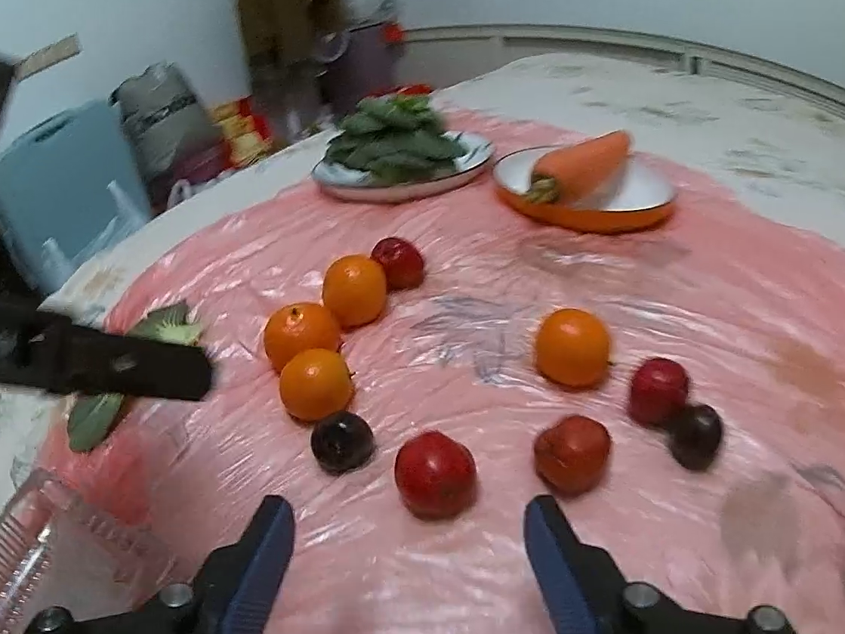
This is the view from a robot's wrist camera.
Suppose a light puff of air blows the red apple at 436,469 slightly toward the camera's right. Do the red apple and the orange at 571,340 end up closer together or further apart? Answer: closer together
Suppose a radar at the camera lens pinged once. Would the echo off the red apple arrive before the echo off the carrot? Answer: yes
In a horizontally flipped copy of this photo, which side of the red apple would the orange at 571,340 be on: left or right? Answer: left
Is `depth(the red apple) - depth(the carrot)` negative or positive? Answer: negative
